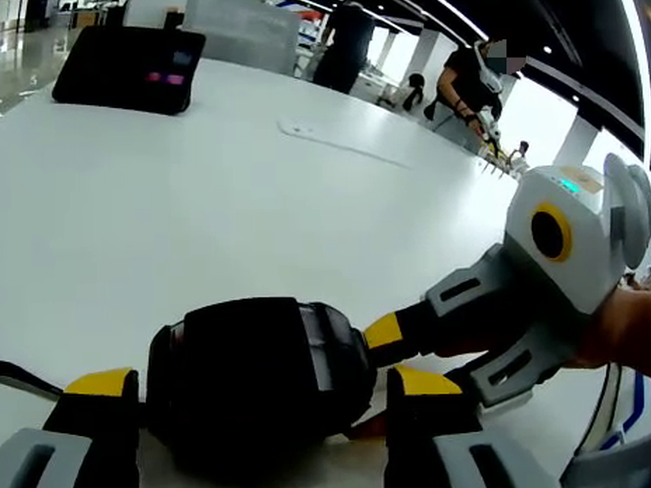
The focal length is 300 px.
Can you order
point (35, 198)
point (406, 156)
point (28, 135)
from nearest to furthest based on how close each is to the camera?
1. point (35, 198)
2. point (28, 135)
3. point (406, 156)

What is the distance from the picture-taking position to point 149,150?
10.77 inches

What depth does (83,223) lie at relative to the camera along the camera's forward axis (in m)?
0.169

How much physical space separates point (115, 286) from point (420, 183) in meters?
0.533

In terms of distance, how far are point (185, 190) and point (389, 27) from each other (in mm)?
6968

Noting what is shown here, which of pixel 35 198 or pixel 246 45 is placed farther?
pixel 246 45

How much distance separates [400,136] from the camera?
2.747 ft

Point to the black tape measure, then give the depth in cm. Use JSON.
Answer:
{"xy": [253, 379], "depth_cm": 7.3}

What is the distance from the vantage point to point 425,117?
58.46 inches

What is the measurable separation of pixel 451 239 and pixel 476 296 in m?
0.297

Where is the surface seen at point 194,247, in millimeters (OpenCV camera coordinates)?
(-97, 3, 205)

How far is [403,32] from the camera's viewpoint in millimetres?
5129

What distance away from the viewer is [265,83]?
728 mm

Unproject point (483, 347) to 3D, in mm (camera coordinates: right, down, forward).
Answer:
(96, 60, 152)

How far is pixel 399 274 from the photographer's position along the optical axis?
29.0 cm

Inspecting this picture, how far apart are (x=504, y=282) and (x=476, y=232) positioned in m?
0.397

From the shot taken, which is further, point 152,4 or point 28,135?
point 152,4

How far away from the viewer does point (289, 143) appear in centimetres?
43.3
